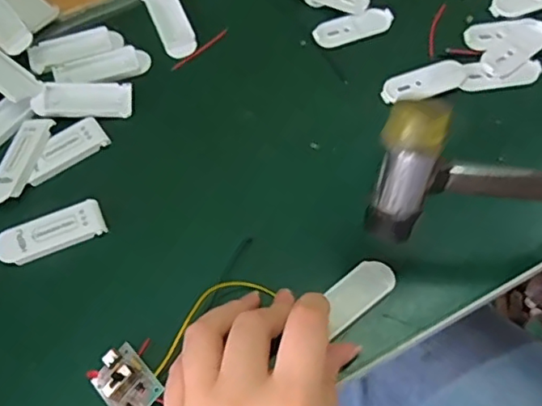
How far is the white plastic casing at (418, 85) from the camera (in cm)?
33.7
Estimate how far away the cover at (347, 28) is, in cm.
35.7
